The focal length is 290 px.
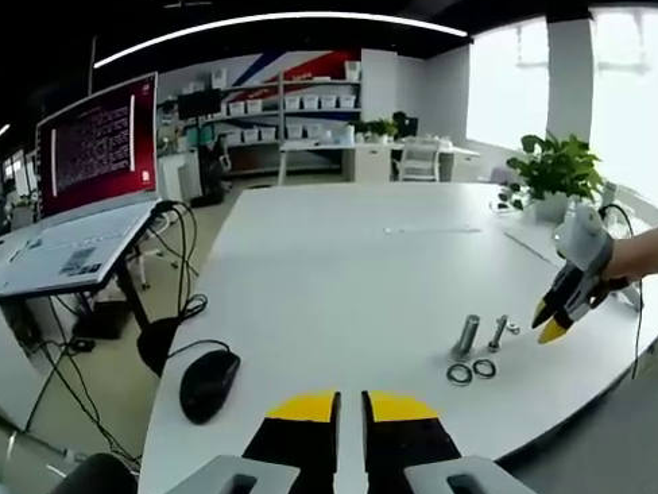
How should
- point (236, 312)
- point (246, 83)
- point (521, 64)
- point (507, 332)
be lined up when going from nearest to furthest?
point (507, 332), point (236, 312), point (521, 64), point (246, 83)

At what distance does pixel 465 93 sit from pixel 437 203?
12.490ft

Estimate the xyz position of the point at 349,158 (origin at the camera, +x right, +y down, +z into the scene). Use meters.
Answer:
(0.242, -1.062, 3.318)

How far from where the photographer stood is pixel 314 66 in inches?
180.73

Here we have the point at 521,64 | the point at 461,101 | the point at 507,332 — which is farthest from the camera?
the point at 461,101

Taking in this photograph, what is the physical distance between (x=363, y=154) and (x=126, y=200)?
276.7 centimetres

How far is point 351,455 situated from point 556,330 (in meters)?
0.316

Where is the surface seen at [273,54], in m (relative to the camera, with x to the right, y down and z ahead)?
(-1.093, -3.608, 4.412)

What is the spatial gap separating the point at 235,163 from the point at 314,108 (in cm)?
173.7

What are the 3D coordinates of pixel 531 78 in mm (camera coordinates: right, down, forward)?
(2235, -1967, 2203)

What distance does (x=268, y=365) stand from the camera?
0.354 meters

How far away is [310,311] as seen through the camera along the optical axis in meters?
0.457

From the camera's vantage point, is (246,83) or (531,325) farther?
(246,83)

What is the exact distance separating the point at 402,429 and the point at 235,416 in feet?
0.916

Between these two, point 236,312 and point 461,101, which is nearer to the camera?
point 236,312

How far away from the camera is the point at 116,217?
38.9cm

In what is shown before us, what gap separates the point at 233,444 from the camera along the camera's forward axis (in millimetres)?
243

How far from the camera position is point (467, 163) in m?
2.875

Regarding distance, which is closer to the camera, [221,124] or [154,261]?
[154,261]

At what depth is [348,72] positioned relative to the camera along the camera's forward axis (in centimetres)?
451.6

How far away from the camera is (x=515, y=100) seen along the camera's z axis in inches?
101.22

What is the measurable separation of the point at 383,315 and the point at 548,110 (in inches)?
121.64

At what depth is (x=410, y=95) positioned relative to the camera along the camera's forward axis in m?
4.883
